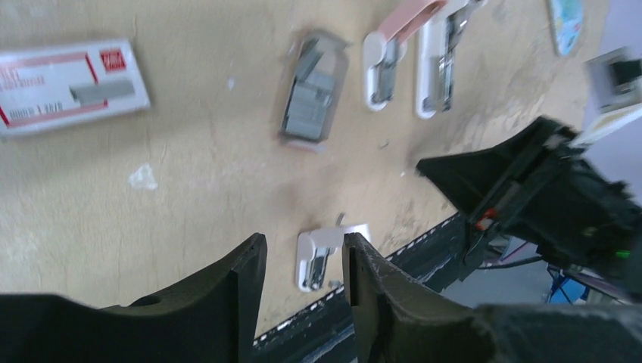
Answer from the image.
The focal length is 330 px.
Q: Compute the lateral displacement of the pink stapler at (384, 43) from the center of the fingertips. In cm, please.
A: 5.5 right
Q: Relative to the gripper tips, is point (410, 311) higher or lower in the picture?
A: lower
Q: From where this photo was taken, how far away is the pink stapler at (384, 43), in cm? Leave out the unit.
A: 26.3
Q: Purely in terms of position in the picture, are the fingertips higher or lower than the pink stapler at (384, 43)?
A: lower
